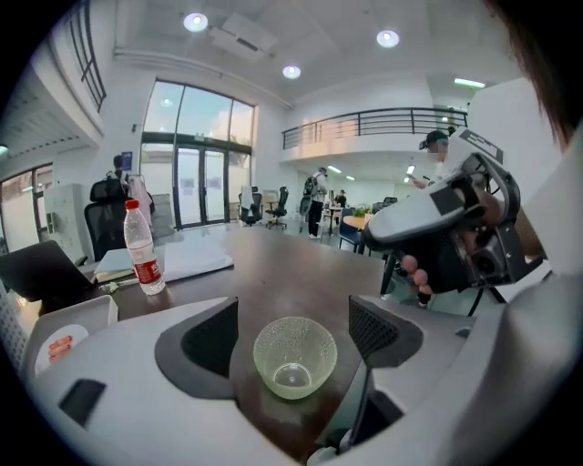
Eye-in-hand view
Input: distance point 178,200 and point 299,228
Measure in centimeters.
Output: 351
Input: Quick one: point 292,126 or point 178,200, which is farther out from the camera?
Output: point 292,126
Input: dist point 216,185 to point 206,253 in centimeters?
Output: 415
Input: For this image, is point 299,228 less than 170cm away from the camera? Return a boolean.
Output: false
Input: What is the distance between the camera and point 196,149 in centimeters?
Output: 305
